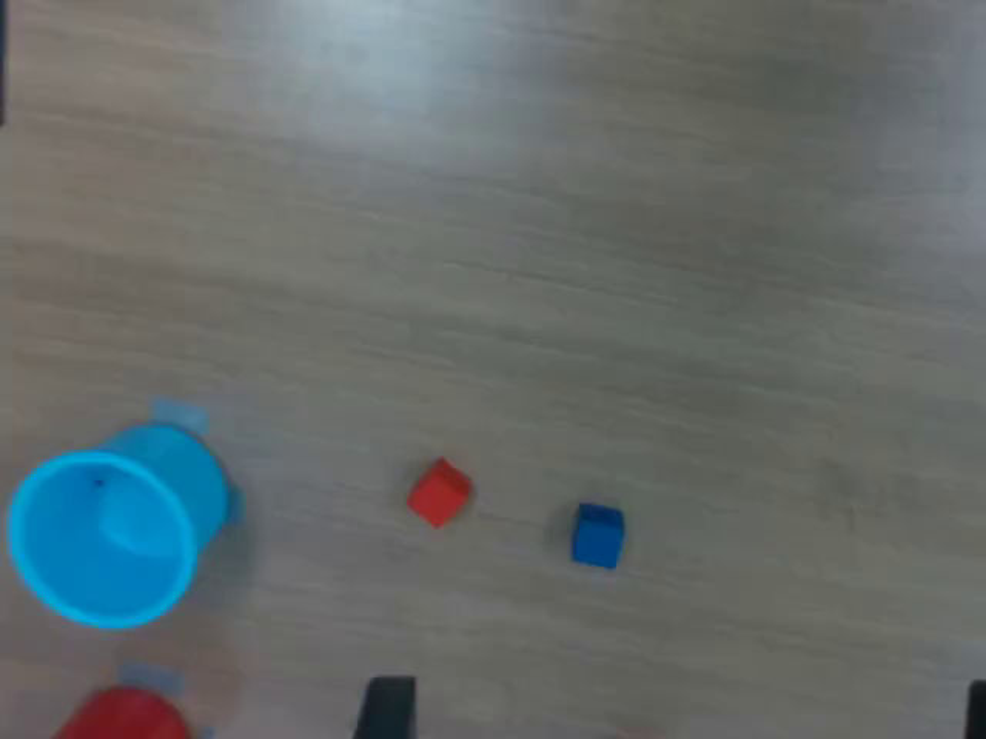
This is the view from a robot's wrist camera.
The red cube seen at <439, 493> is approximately 3.3 centimetres in width.
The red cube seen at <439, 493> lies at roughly 52.3 centimetres from the camera.
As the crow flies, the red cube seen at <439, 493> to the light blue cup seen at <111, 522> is 20.3 centimetres.
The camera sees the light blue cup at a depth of 56.6 centimetres.
